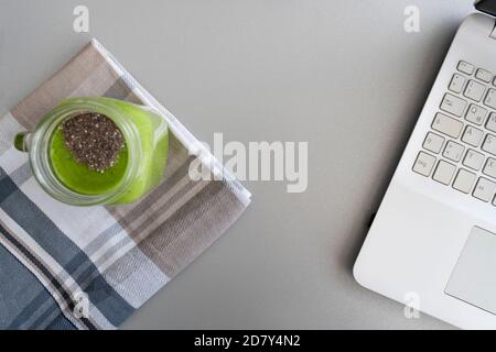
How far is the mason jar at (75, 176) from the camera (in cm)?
40.8
